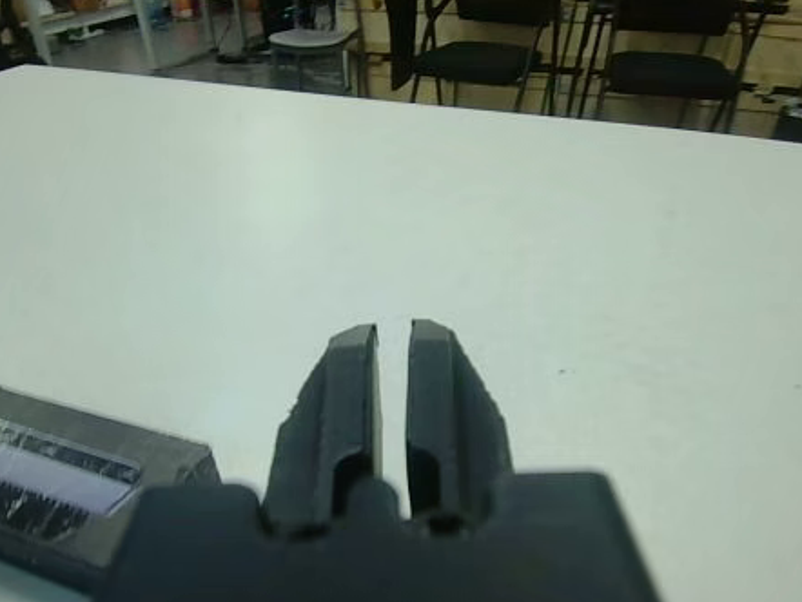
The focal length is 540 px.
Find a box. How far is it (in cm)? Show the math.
Location: (35, 481)
Opposite edges: (20, 565), (65, 406)
Apparent span = sqrt((65 - 20)**2 + (565 - 406)**2) = 165 px
Physical span ~ 6.4 cm
Distance = focal length * physical span / apparent span = 540 * 6.4 / 165 = 20.9 cm
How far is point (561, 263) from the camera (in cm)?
36.0
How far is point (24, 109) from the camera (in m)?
0.644
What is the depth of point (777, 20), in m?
2.403
